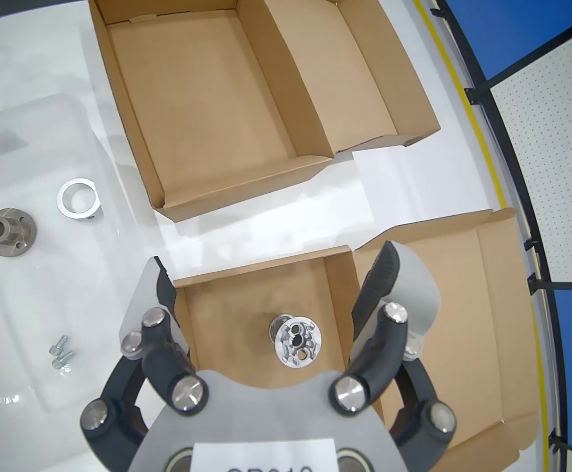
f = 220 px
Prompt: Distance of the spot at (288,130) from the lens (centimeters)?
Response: Looks like 33.5 cm.

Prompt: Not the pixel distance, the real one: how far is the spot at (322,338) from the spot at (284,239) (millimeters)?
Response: About 152 mm, straight-line.

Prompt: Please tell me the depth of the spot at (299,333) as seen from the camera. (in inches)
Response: Approximately 9.6 in.

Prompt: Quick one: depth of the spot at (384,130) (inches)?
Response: I'd say 14.7 in.

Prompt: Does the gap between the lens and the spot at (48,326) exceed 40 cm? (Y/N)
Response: N.

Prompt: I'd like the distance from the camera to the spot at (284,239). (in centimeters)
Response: The camera is 31.7 cm from the spot at (284,239).

